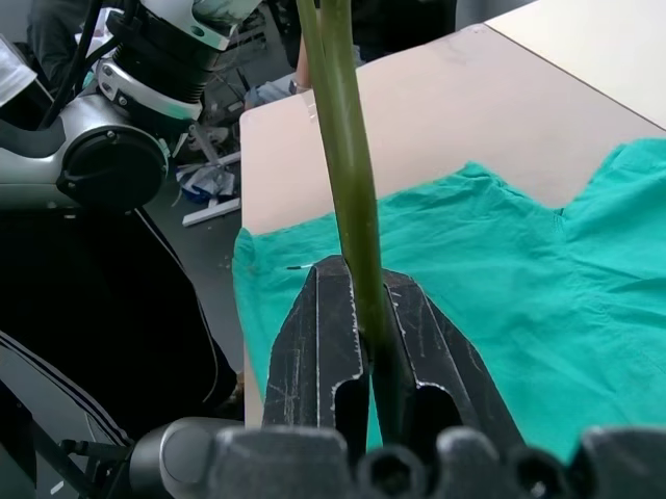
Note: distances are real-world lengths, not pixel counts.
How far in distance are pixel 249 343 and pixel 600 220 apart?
26.5 cm

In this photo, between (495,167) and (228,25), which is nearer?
(228,25)

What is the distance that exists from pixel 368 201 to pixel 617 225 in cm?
28.6

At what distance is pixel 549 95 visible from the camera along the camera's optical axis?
0.432 metres

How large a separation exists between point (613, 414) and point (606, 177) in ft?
0.631

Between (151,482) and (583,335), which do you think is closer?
(583,335)

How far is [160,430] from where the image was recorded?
39.4 centimetres

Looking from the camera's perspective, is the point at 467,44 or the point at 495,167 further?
the point at 467,44

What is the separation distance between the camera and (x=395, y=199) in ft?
1.255

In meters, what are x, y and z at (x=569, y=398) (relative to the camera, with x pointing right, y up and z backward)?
(0.129, -0.083, -0.220)

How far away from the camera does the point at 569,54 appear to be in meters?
0.474

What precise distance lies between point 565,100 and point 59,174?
453mm

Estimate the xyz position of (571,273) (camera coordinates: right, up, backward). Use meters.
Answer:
(0.160, -0.019, -0.272)

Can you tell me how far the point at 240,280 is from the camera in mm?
352

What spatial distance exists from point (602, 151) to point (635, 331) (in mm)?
187

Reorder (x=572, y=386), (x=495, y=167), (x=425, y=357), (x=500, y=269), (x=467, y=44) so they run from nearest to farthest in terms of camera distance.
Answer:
(x=425, y=357)
(x=572, y=386)
(x=500, y=269)
(x=495, y=167)
(x=467, y=44)

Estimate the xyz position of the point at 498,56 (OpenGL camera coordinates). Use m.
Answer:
(0.215, 0.242, -0.525)

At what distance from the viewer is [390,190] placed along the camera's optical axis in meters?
0.403

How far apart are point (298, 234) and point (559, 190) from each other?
0.229 metres

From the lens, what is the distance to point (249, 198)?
1.557 feet

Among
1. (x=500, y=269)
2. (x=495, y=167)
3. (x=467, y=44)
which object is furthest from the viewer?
(x=467, y=44)

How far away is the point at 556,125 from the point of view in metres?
0.395

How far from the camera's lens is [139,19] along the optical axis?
0.243 meters
